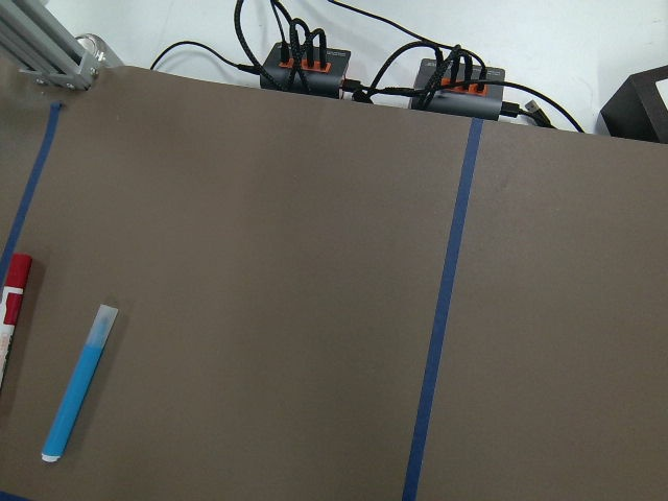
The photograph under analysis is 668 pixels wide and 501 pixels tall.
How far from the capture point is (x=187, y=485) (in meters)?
0.388

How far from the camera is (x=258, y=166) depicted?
0.445 meters

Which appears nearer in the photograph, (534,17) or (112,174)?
(112,174)

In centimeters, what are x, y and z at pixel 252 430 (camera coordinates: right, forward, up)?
(-6.7, 39.2, -14.8)

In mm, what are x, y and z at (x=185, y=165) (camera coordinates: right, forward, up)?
(-140, 452, 78)

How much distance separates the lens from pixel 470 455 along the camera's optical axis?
1.219 ft

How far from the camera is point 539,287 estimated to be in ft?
1.296

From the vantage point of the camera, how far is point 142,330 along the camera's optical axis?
0.421 metres

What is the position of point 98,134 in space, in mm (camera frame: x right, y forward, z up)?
(-230, 469, 112)

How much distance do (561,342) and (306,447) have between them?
220 millimetres

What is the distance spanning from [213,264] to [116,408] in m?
0.146

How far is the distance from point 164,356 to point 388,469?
0.208 metres

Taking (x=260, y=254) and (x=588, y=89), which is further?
(x=588, y=89)

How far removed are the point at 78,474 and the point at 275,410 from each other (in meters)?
0.173

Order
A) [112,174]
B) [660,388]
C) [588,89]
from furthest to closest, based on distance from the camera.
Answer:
[588,89] > [112,174] > [660,388]

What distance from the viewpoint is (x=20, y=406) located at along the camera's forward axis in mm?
417

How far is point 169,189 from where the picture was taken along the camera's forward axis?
44.9cm

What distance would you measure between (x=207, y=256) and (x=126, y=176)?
11.5 centimetres

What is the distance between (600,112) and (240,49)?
0.426m

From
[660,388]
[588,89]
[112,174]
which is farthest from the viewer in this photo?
[588,89]

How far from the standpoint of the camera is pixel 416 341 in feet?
1.296

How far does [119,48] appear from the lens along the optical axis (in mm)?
616

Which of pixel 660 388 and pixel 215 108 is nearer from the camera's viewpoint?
pixel 660 388
